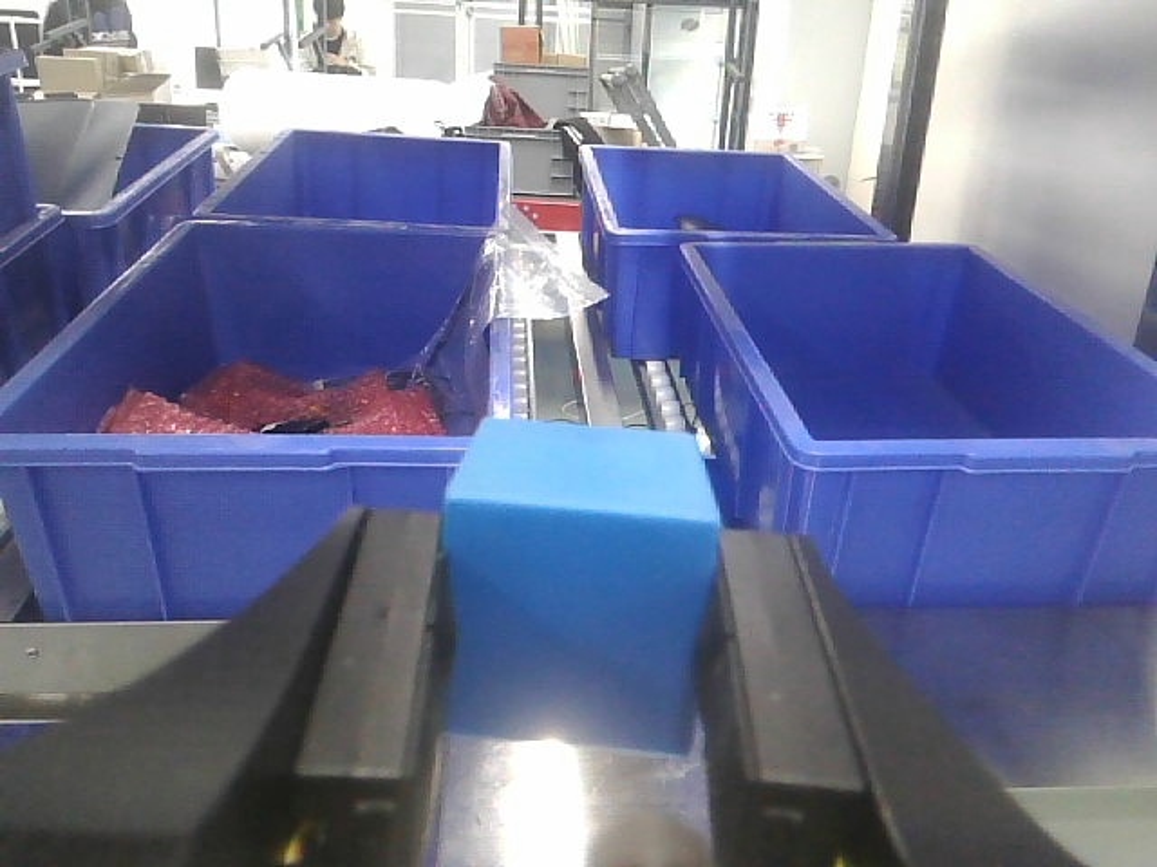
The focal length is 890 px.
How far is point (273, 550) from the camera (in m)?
0.617
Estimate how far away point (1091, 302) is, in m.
0.994
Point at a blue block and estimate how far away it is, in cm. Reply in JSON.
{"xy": [581, 531], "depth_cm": 10.4}
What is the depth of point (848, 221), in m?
1.153
